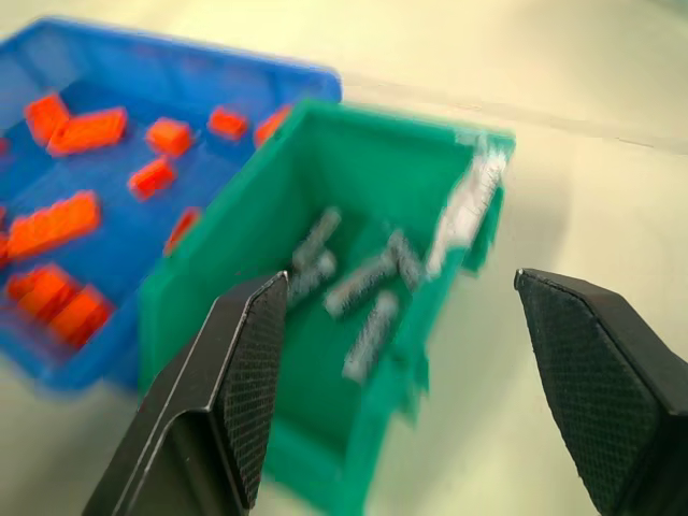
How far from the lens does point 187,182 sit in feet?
1.056

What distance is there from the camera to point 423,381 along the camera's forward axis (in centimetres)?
16.1

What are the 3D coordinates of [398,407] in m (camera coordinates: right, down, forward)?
(0.021, 0.054, 0.151)

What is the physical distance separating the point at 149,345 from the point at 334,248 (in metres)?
0.119

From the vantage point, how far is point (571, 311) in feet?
0.254

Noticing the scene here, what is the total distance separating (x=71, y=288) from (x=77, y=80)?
26.3 centimetres

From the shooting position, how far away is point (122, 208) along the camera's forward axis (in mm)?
317

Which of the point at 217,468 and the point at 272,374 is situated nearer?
the point at 217,468

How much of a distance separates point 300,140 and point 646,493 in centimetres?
21.5

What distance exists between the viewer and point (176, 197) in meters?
0.315

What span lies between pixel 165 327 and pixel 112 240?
14.7cm

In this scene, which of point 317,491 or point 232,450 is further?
point 317,491

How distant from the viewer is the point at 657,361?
62 millimetres

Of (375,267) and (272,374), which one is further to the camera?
(375,267)

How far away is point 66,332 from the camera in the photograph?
24.8 centimetres

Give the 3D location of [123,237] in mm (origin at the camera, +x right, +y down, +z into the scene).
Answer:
(-154, -15, 299)

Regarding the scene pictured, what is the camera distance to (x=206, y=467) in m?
0.061

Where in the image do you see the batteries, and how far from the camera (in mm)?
(360, 282), 235 mm
